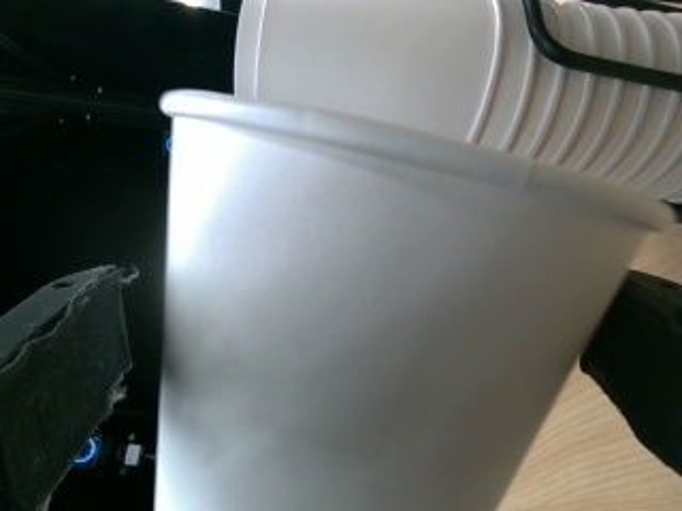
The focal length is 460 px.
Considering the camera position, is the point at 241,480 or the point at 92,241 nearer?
the point at 241,480

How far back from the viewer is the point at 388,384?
0.061 metres

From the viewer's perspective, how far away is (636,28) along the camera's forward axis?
20.3 centimetres

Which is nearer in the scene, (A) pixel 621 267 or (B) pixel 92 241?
(A) pixel 621 267

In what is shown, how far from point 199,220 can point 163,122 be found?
4.828 ft

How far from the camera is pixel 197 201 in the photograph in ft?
0.228

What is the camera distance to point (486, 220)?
5.0 cm

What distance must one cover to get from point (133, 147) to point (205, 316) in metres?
1.506

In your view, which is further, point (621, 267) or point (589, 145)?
point (589, 145)

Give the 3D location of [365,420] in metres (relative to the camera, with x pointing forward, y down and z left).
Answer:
(0.069, 0.024, -0.004)

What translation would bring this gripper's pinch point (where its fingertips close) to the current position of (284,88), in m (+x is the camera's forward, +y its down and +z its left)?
(0.089, -0.080, 0.027)

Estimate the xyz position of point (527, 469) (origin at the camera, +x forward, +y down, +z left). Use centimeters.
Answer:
(38.1, 17.3, -15.0)

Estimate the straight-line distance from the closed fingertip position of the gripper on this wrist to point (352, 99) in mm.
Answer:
119

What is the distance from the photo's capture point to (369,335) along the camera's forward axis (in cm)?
5.8

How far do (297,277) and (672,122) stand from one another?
214 millimetres

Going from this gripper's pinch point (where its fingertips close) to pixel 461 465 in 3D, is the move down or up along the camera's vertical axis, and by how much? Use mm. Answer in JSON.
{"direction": "down", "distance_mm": 26}

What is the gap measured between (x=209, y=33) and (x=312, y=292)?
1.449 m

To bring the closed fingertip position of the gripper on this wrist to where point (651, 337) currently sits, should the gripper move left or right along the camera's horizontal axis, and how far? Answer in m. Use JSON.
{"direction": "right", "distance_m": 0.045}

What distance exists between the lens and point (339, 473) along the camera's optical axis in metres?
0.072

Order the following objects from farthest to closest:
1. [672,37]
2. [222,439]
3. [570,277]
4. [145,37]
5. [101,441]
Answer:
[145,37], [101,441], [672,37], [222,439], [570,277]

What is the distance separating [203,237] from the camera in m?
0.070

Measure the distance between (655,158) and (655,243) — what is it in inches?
3.42

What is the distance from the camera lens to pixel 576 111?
0.660 feet

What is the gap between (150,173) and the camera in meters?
1.396

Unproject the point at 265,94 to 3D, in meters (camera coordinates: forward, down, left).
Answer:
(0.204, -0.071, 0.034)

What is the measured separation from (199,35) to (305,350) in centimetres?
145.5

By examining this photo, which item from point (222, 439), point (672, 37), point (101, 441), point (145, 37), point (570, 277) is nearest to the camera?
point (570, 277)
